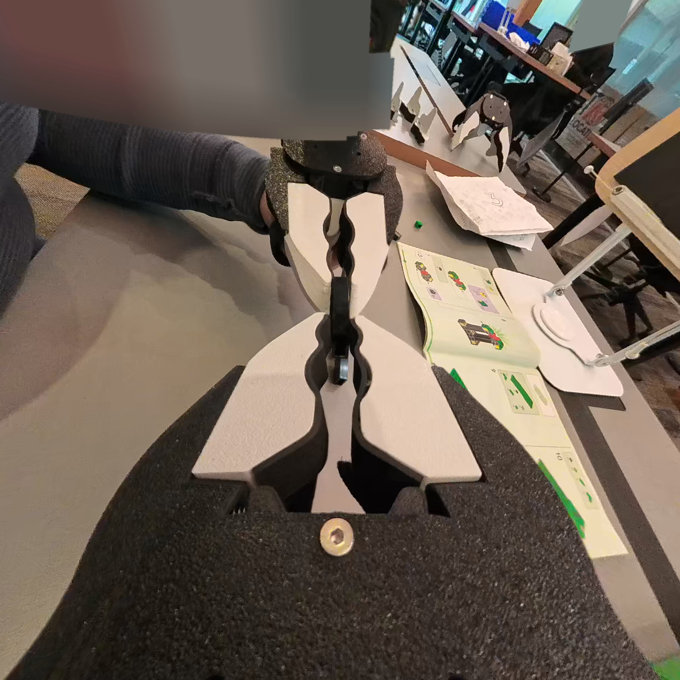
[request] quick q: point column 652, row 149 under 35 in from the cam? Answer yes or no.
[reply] yes
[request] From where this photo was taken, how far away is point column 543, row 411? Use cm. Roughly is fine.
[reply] Seen from the camera, point column 543, row 411 lies at a depth of 34 cm.
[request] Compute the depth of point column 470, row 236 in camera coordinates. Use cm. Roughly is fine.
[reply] Looking through the camera, point column 470, row 236 is about 53 cm away.
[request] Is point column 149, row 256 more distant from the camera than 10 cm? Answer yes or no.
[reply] yes
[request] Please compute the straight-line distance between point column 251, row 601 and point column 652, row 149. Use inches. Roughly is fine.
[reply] A straight line from point column 251, row 601 to point column 652, row 149 would be 23 in long.
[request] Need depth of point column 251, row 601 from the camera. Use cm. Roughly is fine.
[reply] From the viewpoint of this photo, point column 251, row 601 is 4 cm away.
